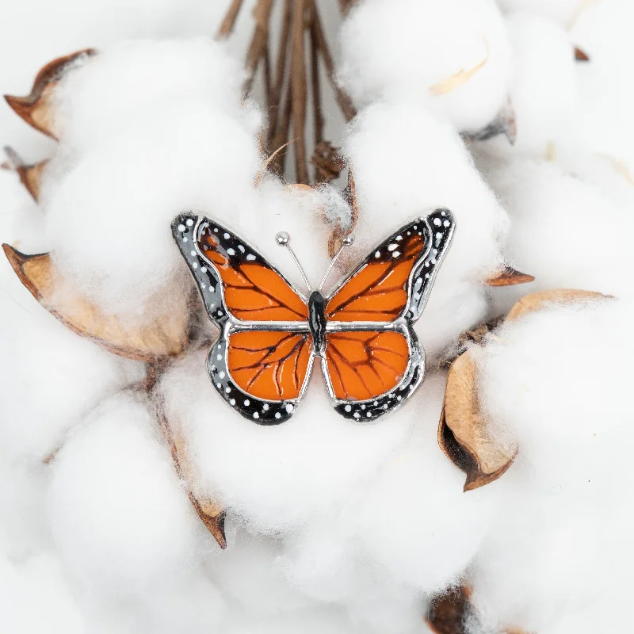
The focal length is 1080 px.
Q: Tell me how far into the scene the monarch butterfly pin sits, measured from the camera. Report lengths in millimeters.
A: About 189 mm
